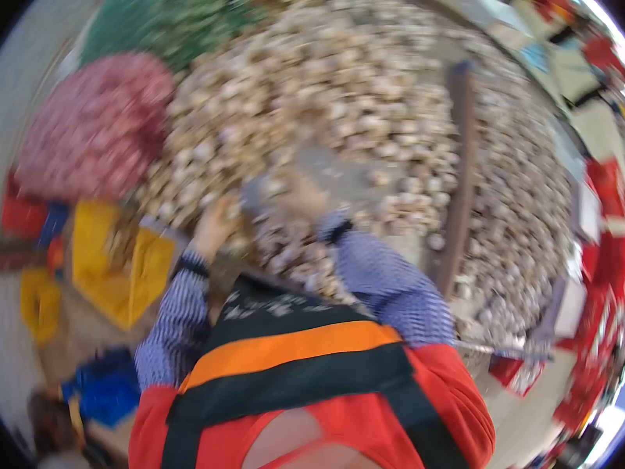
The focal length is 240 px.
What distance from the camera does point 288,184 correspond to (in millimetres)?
495

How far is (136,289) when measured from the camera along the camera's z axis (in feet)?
2.542

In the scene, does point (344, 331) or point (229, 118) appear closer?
point (344, 331)

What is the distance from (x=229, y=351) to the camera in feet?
0.746

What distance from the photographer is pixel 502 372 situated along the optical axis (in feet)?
4.549

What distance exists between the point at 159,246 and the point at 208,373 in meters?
0.787

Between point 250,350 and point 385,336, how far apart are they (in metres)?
0.149

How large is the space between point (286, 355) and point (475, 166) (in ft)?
2.299

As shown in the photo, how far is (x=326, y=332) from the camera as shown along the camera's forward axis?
0.837 ft

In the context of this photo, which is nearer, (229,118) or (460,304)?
(229,118)

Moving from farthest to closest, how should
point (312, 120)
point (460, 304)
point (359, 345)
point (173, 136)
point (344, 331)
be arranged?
point (460, 304) > point (312, 120) > point (173, 136) > point (344, 331) > point (359, 345)

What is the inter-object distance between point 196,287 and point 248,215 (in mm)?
229

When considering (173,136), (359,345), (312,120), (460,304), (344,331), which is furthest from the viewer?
(460,304)

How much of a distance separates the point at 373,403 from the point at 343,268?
25.9 centimetres

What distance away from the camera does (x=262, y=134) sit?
1.796ft

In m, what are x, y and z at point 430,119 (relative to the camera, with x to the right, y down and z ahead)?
(0.329, -0.321, 0.559)

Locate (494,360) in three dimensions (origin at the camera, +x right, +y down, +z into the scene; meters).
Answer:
(1.673, 1.172, 1.518)

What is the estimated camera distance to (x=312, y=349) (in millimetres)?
229

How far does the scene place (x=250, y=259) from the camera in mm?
596

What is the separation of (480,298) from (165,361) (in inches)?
33.96

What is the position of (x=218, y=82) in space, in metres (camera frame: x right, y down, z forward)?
(-0.212, -0.341, 0.432)

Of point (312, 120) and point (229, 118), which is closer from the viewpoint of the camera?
point (229, 118)

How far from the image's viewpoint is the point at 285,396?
0.609 ft
